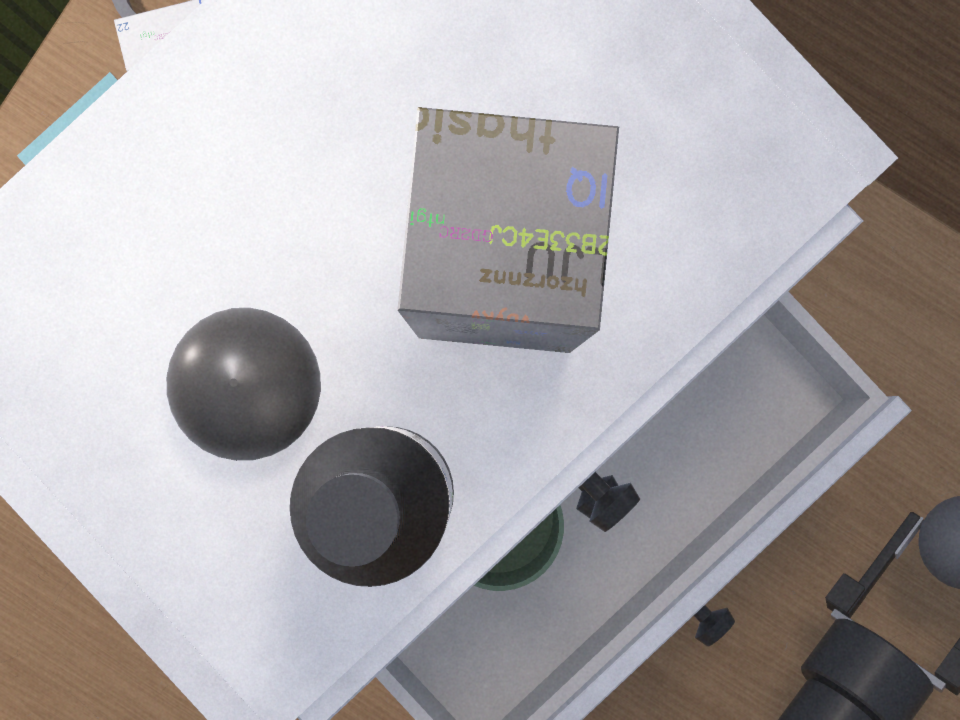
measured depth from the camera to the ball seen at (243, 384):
77 centimetres
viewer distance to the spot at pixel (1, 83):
222 centimetres
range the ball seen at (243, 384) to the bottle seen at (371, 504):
18 centimetres
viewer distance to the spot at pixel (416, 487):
67 centimetres
